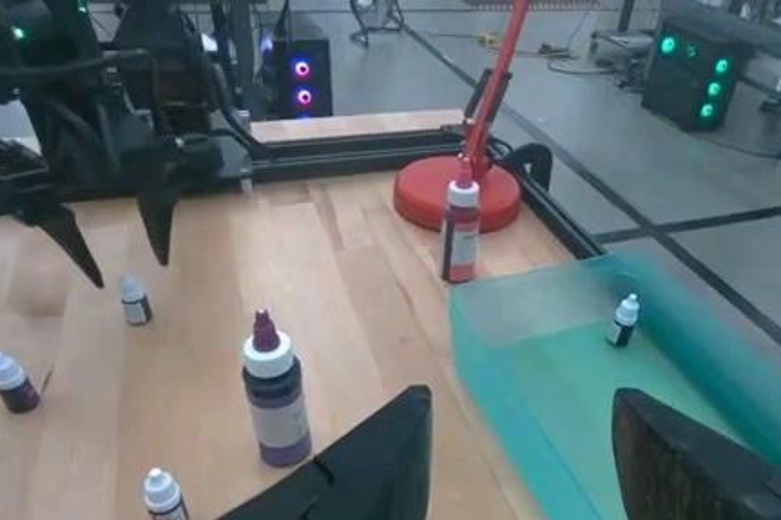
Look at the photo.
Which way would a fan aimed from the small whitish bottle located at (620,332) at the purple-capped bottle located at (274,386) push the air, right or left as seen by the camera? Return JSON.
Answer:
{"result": "left"}
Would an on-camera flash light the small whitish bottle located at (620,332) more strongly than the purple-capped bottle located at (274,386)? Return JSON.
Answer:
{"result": "no"}
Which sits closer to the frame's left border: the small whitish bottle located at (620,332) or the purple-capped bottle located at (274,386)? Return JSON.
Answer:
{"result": "the purple-capped bottle"}
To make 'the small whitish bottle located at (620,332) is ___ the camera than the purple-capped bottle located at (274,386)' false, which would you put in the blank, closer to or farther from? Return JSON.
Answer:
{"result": "closer to"}
